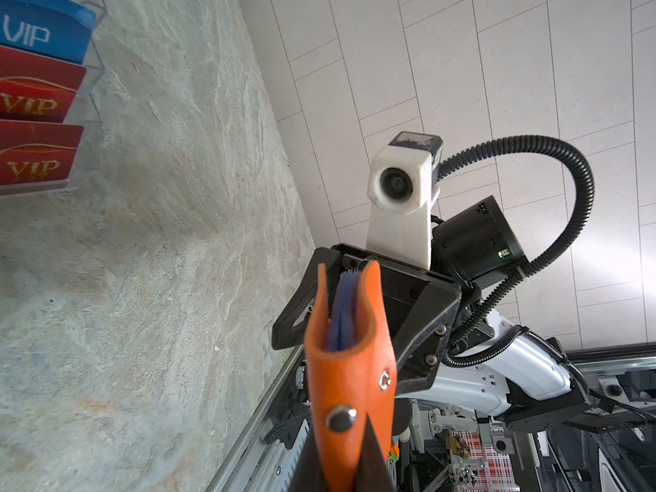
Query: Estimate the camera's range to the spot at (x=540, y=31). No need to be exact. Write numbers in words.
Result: fifty-four centimetres
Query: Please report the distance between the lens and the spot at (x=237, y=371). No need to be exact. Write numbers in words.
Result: thirty-six centimetres
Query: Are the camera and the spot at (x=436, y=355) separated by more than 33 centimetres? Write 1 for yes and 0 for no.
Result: 0
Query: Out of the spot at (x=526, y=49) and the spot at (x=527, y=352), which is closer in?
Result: the spot at (x=527, y=352)
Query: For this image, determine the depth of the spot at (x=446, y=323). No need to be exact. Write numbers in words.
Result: seventeen centimetres
